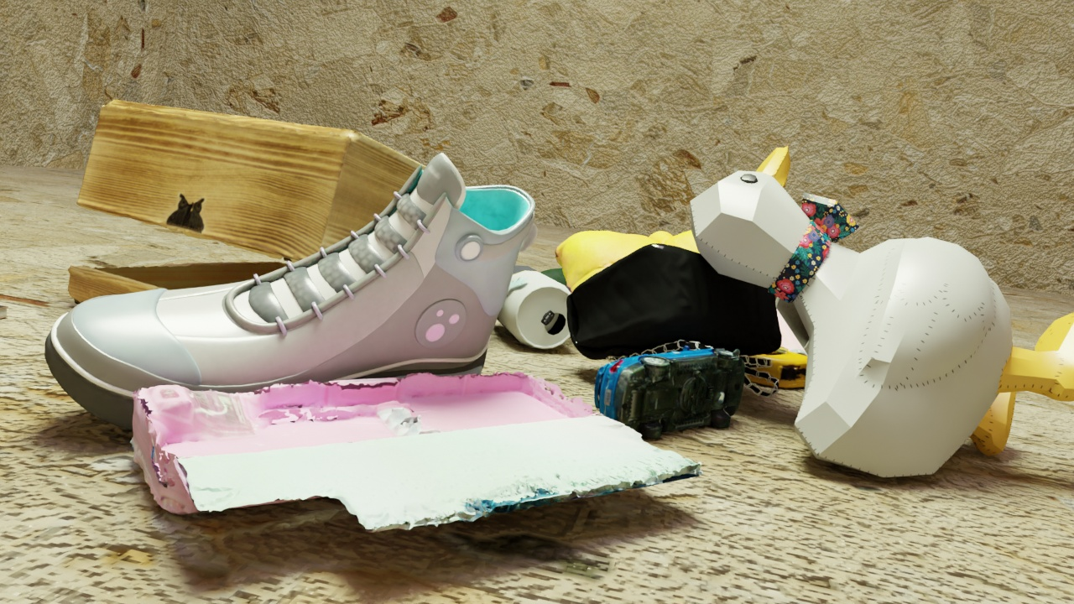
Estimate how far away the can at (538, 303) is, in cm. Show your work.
Opposite edges: (533, 270), (533, 348)
Actual size across the view ~ 7.4 cm
Apparent size = 348 - 270 = 78 px
Focal length ~ 770 px
Depth = focal length * actual size / apparent size = 770 * 7.4 / 78 = 73.1 cm
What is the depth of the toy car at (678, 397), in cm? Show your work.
Opposite edges: (594, 403), (745, 379)
Actual size across the view ~ 10.1 cm
Apparent size = sqrt((745 - 594)**2 + (403 - 379)**2) = 153 px
Depth = focal length * actual size / apparent size = 770 * 10.1 / 153 = 50.8 cm
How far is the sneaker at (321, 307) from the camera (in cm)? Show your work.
Opposite edges: (67, 394), (535, 202)
Actual size across the view ~ 28.0 cm
Apparent size = sqrt((535 - 67)**2 + (394 - 202)**2) = 506 px
Depth = focal length * actual size / apparent size = 770 * 28.0 / 506 = 42.6 cm
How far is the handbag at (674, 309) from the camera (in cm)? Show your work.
Opposite edges: (567, 303), (773, 298)
Actual size across the view ~ 16.6 cm
Apparent size = sqrt((773 - 567)**2 + (303 - 298)**2) = 206 px
Depth = focal length * actual size / apparent size = 770 * 16.6 / 206 = 62.0 cm
